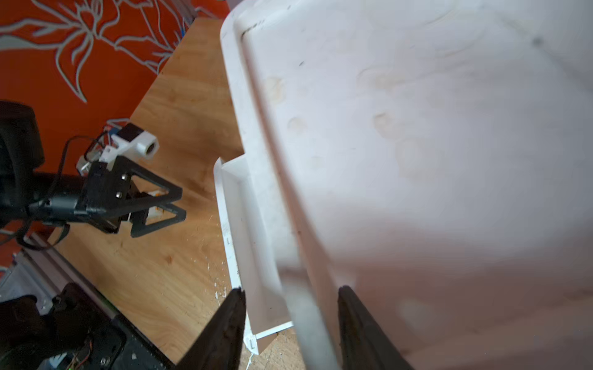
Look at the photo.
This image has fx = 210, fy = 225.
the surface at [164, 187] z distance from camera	28 cm
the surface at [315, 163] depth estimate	13 cm
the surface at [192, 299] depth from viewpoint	37 cm
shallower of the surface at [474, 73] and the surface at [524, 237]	The surface at [524, 237]
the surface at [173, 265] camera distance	40 cm
